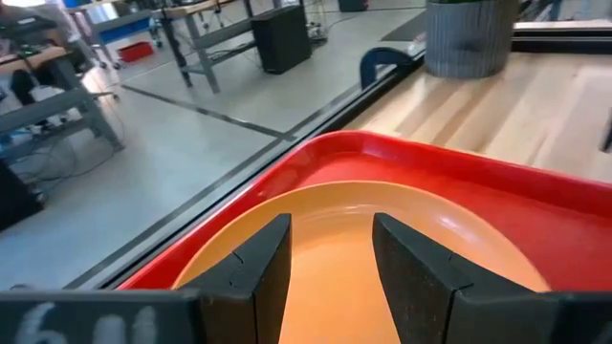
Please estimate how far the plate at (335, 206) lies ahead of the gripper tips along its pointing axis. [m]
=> It's 0.168 metres.
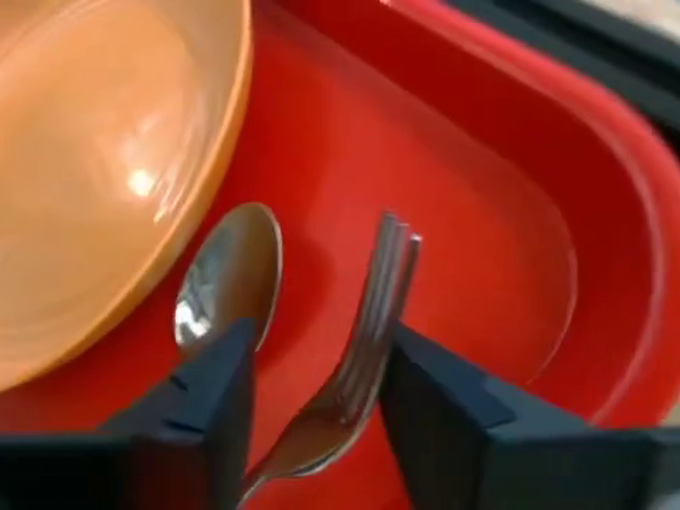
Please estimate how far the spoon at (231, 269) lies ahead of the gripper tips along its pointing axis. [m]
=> It's 0.044 metres.
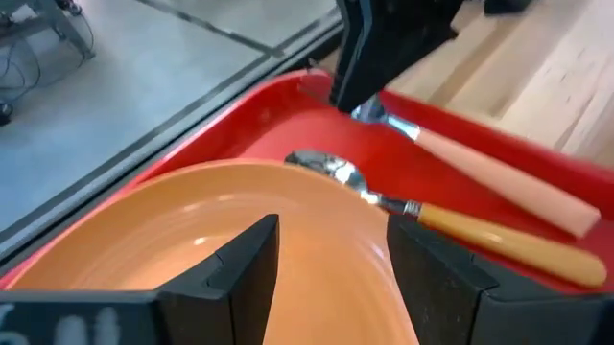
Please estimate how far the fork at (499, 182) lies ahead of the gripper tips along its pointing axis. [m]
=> It's 0.097 metres.
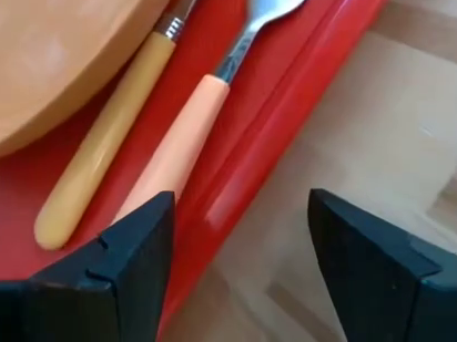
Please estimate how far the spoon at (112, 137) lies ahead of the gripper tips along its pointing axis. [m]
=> It's 0.040 metres.
